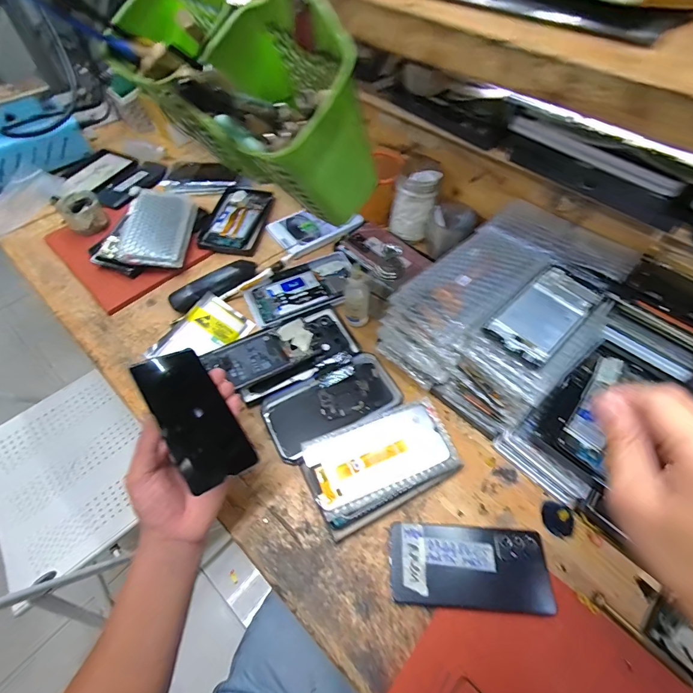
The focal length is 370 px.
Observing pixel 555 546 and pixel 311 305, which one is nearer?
pixel 555 546

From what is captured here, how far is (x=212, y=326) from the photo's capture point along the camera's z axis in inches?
21.08

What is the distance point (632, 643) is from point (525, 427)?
212 millimetres

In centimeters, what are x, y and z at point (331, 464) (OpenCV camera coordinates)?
(-1.7, 13.4, 41.5)

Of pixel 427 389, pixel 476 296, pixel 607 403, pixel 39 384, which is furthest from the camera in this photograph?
pixel 39 384

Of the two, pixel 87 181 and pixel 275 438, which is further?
pixel 87 181

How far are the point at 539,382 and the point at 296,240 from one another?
0.447 metres

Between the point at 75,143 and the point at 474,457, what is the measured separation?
0.953 meters

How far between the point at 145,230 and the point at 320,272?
299 millimetres

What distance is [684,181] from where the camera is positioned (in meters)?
0.342

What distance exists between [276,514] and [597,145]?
520 mm

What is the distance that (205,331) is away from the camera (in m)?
0.529

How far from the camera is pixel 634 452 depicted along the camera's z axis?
0.223 metres

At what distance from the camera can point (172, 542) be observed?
344mm

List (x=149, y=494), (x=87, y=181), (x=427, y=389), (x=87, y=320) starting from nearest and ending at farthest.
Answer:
1. (x=149, y=494)
2. (x=427, y=389)
3. (x=87, y=320)
4. (x=87, y=181)

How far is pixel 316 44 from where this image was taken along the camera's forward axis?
22.2 cm

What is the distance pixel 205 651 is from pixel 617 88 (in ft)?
3.929

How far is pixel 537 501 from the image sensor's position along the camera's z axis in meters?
0.426

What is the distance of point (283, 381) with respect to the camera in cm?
50.3

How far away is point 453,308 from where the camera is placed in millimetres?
428

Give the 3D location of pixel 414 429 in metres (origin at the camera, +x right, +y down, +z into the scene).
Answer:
(0.082, 0.099, 0.438)

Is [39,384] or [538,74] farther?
[39,384]

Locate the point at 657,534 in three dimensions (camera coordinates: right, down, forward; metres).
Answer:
(0.173, 0.105, 0.204)
